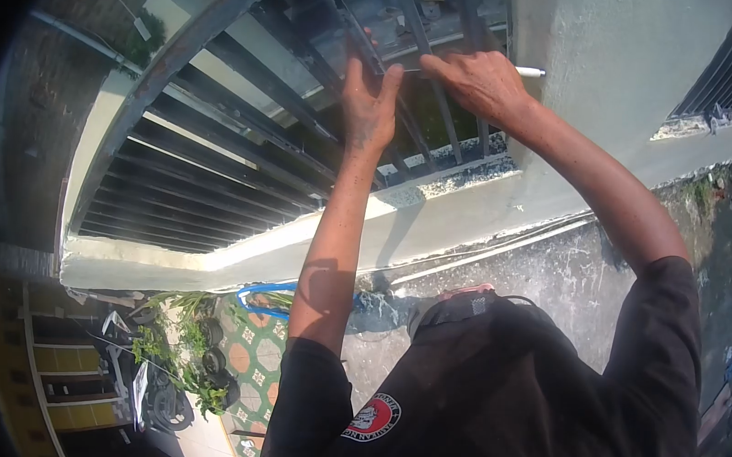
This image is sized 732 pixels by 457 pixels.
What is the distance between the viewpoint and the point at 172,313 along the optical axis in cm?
211.4

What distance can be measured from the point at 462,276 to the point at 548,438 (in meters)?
1.688

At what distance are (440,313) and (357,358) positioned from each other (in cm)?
168.2

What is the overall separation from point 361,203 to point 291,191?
32.7cm

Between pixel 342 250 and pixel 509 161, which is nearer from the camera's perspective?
pixel 342 250

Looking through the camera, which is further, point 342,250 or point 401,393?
point 342,250

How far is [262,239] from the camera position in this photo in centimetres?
84.3

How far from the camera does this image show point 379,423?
233 mm

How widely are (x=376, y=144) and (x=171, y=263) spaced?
847 mm

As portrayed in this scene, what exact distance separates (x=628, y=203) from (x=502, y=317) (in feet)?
0.991

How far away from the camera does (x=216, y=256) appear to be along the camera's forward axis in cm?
92.7

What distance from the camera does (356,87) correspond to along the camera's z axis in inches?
11.78

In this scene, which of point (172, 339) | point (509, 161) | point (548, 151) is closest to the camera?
point (548, 151)

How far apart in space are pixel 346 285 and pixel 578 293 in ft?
5.813

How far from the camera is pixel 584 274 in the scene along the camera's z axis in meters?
1.402

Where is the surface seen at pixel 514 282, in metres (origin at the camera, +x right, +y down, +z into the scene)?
(0.937, 0.338, 1.592)

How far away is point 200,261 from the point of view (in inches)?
36.21

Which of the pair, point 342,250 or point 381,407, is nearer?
point 381,407

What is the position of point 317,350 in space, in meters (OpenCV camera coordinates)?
(-0.062, 0.148, 0.320)

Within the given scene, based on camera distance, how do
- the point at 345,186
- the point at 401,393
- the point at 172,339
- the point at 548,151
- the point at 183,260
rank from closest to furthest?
the point at 548,151 → the point at 401,393 → the point at 345,186 → the point at 183,260 → the point at 172,339

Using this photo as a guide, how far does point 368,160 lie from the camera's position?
334 mm

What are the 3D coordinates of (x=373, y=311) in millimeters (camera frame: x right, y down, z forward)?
(47, 611, 2009)

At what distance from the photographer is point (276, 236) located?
2.699 feet
